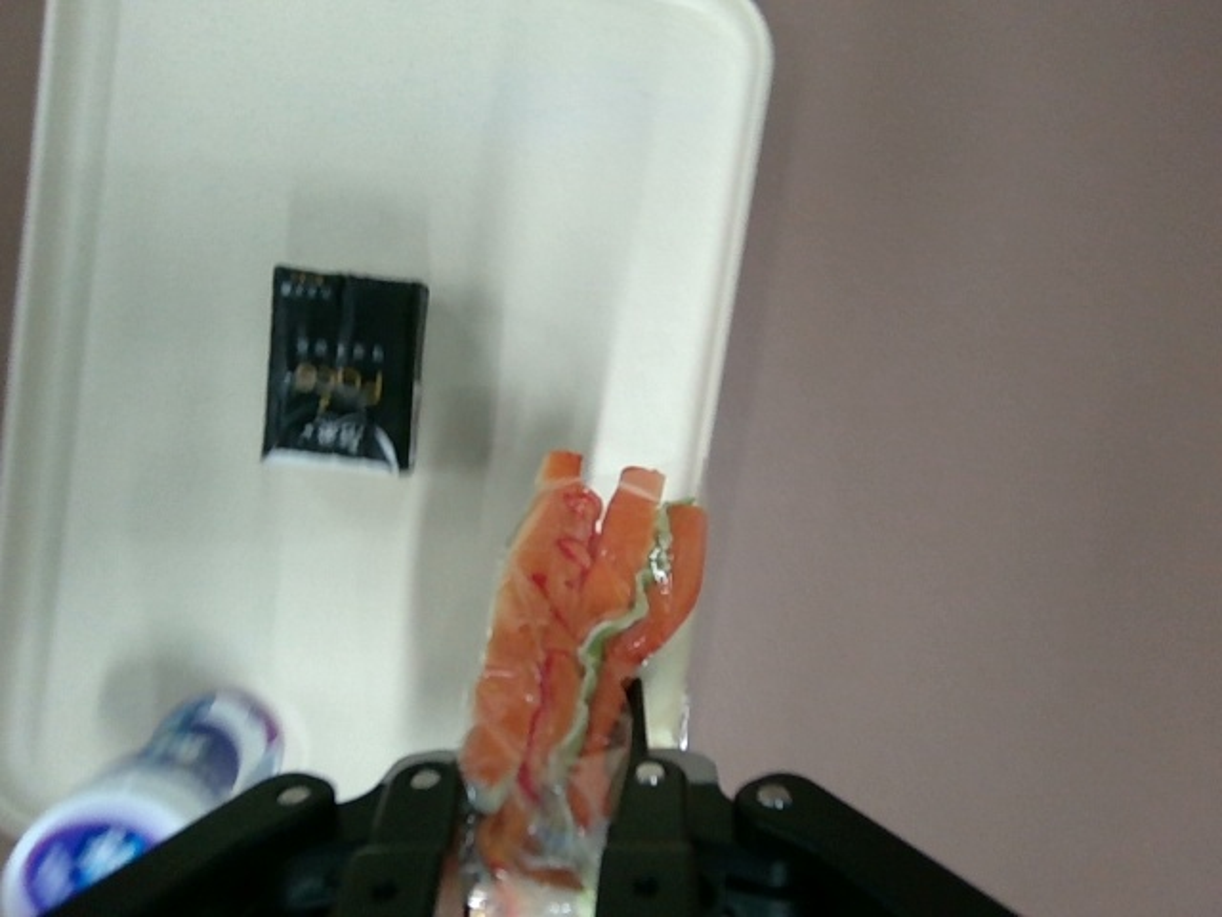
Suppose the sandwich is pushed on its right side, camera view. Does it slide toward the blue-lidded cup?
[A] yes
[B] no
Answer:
[A] yes
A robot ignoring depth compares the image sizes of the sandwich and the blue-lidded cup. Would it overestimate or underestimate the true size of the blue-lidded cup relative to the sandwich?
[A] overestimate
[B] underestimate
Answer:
[B] underestimate
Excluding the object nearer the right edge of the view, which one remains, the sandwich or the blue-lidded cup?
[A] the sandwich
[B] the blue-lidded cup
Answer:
[B] the blue-lidded cup
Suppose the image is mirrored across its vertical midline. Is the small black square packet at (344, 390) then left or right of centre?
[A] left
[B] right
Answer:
[B] right
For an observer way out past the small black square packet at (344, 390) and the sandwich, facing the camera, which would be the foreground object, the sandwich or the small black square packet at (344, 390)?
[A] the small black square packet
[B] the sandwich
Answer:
[A] the small black square packet
